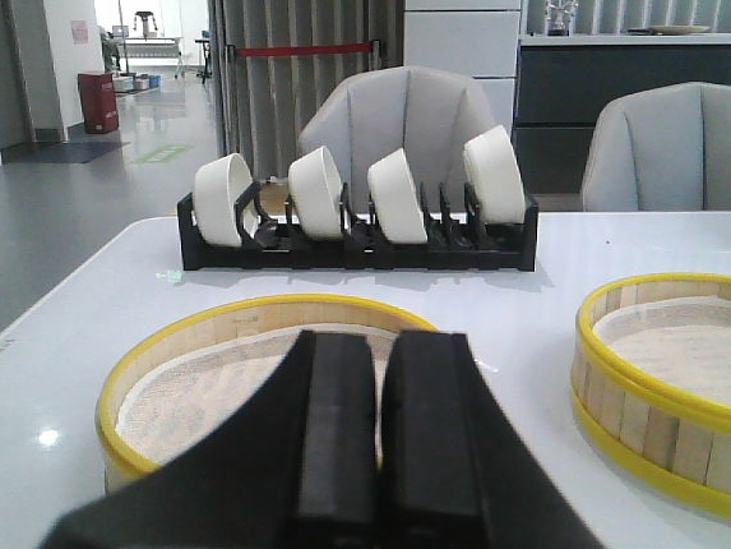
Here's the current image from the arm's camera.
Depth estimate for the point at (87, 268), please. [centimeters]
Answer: 73.1 cm.
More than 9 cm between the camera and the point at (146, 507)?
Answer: No.
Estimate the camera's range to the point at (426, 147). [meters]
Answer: 1.536 m.
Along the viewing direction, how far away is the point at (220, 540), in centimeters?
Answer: 6.4 cm.
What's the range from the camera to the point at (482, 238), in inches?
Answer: 28.9 in.
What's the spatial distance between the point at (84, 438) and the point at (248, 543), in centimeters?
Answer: 43.1 cm.
